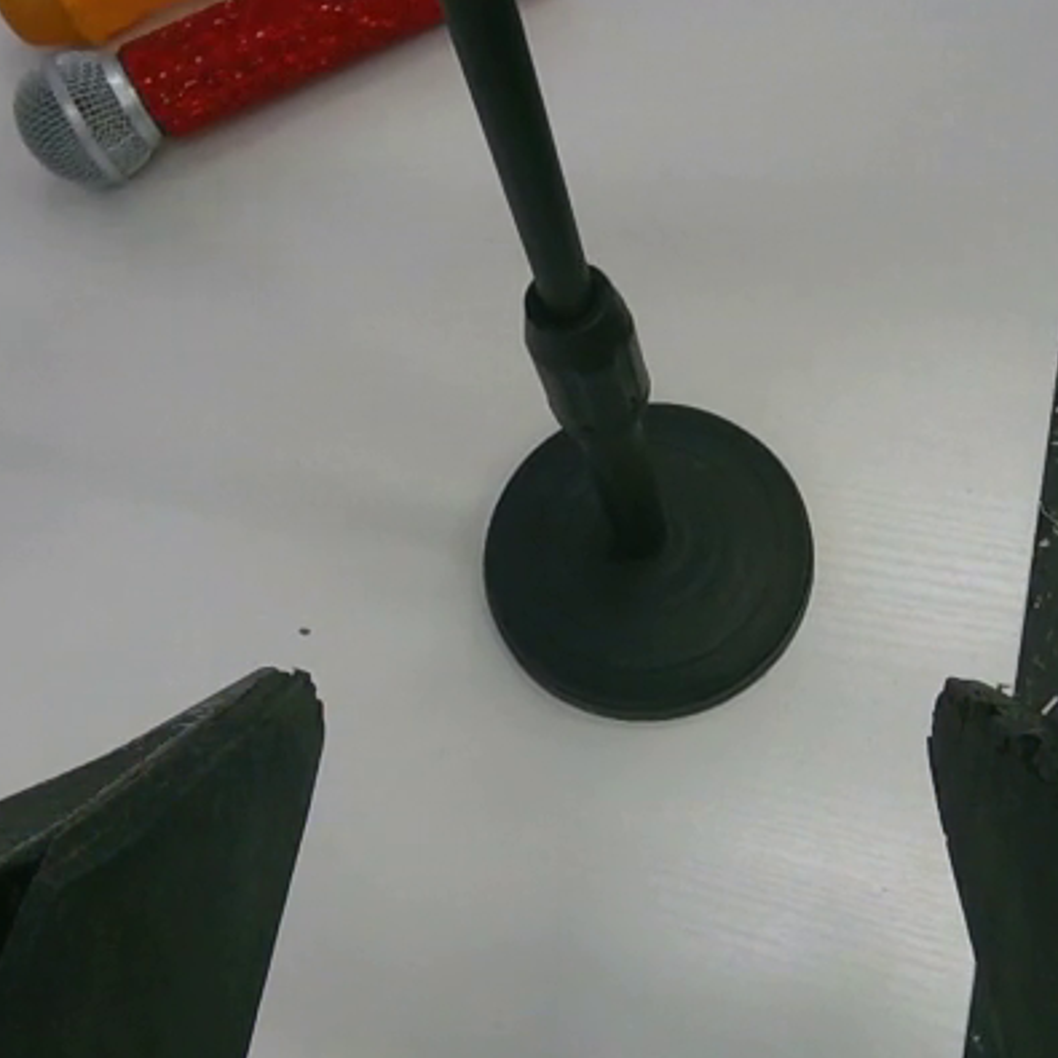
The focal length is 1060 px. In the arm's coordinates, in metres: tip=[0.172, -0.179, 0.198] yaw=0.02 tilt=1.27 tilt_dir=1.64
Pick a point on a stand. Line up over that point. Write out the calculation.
Stand: pixel (652, 553)
Going straight down, the gripper lands at: (717, 862)
Offset right in the image ≈ -0.017 m
Offset up in the image ≈ 0.095 m
Image right, in the arm's axes = (cos(yaw), sin(yaw)) = (cos(0.02), sin(0.02)) = (1.000, 0.020)
Image up, in the arm's axes = (-sin(yaw), cos(yaw)) = (-0.020, 1.000)
Move = offset right × image right + offset up × image up = -0.017 × (1.000, 0.020) + 0.095 × (-0.020, 1.000) = (-0.019, 0.095) m
New position = tip + move = (0.172, -0.179) + (-0.019, 0.095) = (0.153, -0.084) m
Length of the move = √((-0.019)² + 0.095²) = 0.097 m
Lined up before the move (within 0.02 m)? 0.097 ≥ 0.02, so no
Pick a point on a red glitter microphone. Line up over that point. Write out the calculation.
Red glitter microphone: pixel (97, 111)
Going straight down, the gripper lands at: (717, 862)
Offset right in the image ≈ -0.230 m
Offset up in the image ≈ 0.282 m
Image right, in the arm's axes = (cos(yaw), sin(yaw)) = (cos(0.02), sin(0.02)) = (1.000, 0.020)
Image up, in the arm's axes = (-sin(yaw), cos(yaw)) = (-0.020, 1.000)
Move = offset right × image right + offset up × image up = -0.230 × (1.000, 0.020) + 0.282 × (-0.020, 1.000) = (-0.236, 0.277) m
New position = tip + move = (0.172, -0.179) + (-0.236, 0.277) = (-0.064, 0.098) m
Length of the move = √((-0.236)² + 0.277²) = 0.364 m
Lined up before the move (within 0.02 m)? 0.364 ≥ 0.02, so no
